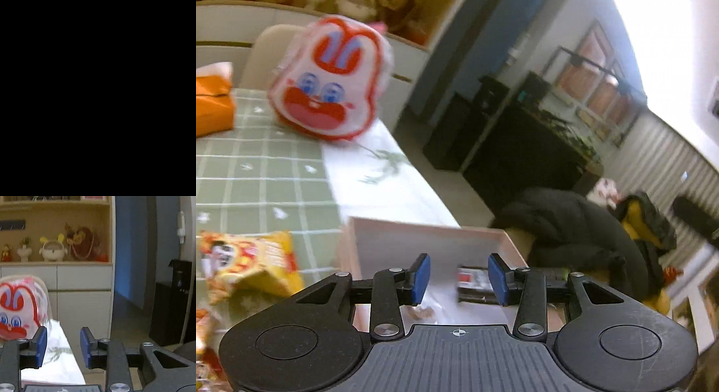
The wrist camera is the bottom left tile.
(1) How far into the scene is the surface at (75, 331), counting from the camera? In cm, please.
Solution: 152.3 cm
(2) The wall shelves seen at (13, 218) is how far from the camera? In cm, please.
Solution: 146.4 cm
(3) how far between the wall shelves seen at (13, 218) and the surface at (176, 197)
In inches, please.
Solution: 77.6 in
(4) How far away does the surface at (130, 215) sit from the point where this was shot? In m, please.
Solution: 2.925 m
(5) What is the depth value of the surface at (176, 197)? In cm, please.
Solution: 213.5 cm
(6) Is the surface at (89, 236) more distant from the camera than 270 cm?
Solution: No
